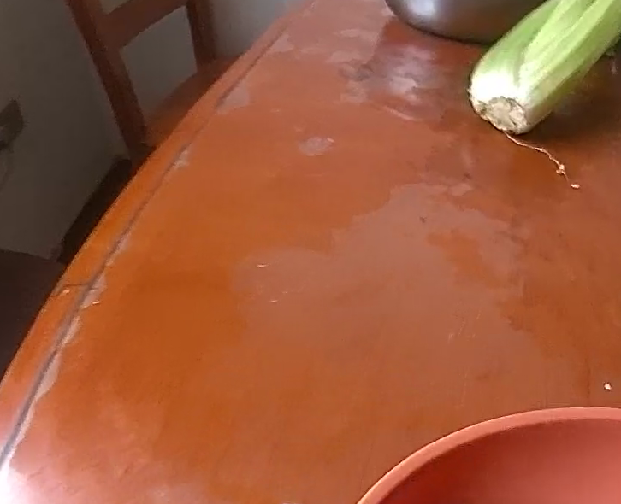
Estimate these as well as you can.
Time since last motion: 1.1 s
Operator: I'm wondering how far the glossy wooden table @ [358, 246] is from the point at [405, 157]. Report lengths in inches. Round it. Just the number.
Robot: 3
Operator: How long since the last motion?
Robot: 1.1 seconds
Operator: how far away is the point at [476, 107] from the camera in this shot
Report lengths in inches. Round it. Just the number.
Robot: 11
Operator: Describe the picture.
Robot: A worn, shiny reddish-brown wooden table holds a pale green stalk vegetable, part of a metal vessel and part of a reddish bowl, with a wooden chair behind it.
Operator: depth from camera for the glossy wooden table @ [358, 246]
Report lengths in inches. Round it. Just the number.
Robot: 9
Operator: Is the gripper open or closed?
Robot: No gripper is visible in the photo, so I can't tell.
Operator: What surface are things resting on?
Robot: They are on a shiny reddish-brown wooden table with worn patches.
